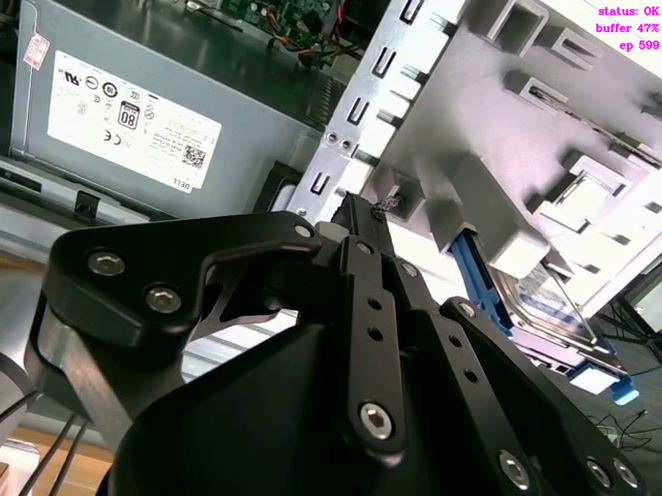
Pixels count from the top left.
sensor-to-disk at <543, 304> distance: 0.30 meters
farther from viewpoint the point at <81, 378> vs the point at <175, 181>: the point at <175, 181>
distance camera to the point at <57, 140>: 0.20 meters
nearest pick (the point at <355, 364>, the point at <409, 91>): the point at <355, 364>
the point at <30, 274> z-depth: 0.44 meters
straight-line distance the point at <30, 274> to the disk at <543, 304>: 0.50 meters
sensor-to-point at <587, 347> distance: 0.28 meters
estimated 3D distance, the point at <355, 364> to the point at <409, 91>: 0.31 meters
